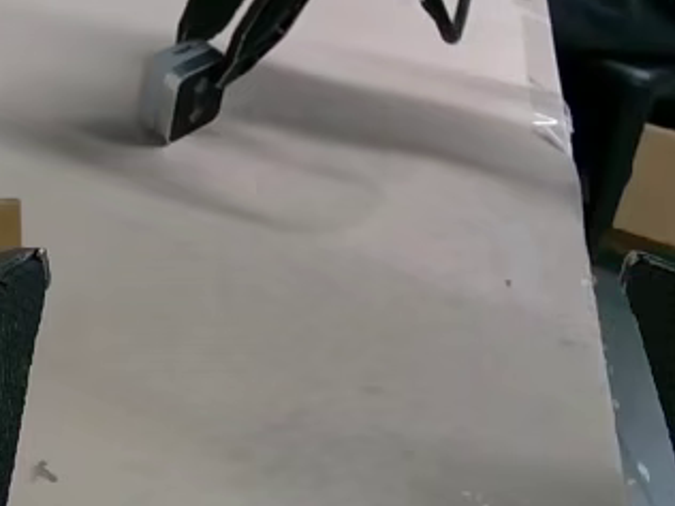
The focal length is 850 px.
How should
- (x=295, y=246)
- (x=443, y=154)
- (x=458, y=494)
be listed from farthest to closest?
(x=443, y=154), (x=295, y=246), (x=458, y=494)

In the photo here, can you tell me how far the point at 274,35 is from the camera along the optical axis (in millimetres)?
382

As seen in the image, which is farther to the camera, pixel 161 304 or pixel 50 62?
pixel 50 62

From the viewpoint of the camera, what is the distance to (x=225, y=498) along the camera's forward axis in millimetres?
249

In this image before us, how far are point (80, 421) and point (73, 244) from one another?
0.088m

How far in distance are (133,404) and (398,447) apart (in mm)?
86

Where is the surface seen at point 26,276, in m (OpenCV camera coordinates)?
(-0.035, 0.003, 0.094)

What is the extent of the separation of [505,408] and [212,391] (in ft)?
0.331

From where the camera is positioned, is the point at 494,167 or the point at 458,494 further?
the point at 494,167

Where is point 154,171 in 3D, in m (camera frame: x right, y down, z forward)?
(-0.081, -0.036, 0.370)

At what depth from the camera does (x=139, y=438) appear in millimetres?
259

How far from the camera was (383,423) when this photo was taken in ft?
0.931

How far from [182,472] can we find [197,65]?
19.4 cm

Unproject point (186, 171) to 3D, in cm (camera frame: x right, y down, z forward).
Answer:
(-6.8, -3.6, 37.4)

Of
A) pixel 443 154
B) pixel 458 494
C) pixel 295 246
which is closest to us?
pixel 458 494

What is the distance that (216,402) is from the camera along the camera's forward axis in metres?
0.277

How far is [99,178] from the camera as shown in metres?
0.360

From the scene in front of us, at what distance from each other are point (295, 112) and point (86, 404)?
0.214 m

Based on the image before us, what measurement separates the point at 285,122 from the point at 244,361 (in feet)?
0.543

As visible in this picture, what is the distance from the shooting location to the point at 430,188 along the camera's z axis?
40.0cm

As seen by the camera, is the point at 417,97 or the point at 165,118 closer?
the point at 165,118

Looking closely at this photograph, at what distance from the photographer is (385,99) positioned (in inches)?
18.20

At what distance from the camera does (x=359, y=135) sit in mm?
426
